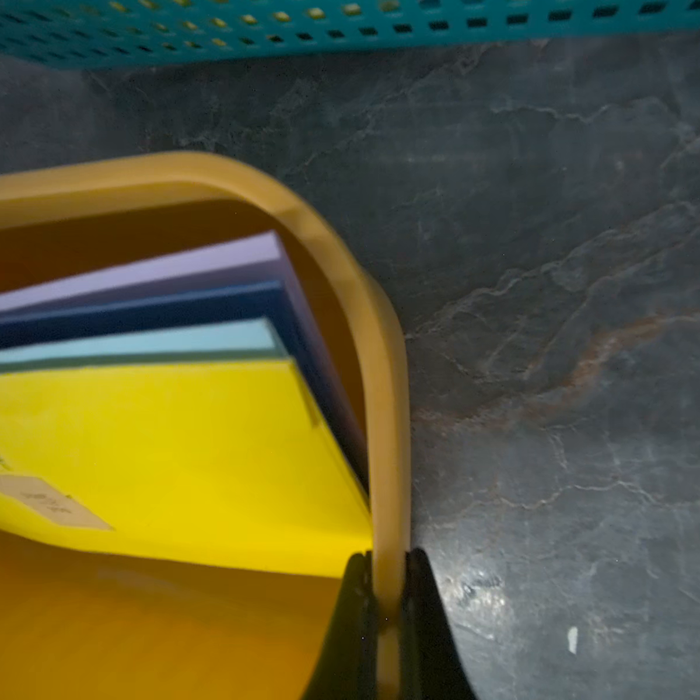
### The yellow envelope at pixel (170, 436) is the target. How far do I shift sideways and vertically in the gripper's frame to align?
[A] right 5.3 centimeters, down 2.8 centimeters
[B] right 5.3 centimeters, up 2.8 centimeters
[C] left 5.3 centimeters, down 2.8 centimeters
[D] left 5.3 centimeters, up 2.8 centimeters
D

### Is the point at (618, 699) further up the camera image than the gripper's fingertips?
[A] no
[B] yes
A

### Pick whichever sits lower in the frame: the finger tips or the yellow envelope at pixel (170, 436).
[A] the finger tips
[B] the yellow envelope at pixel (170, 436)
A

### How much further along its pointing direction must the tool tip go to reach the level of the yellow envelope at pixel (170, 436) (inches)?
0.5 inches

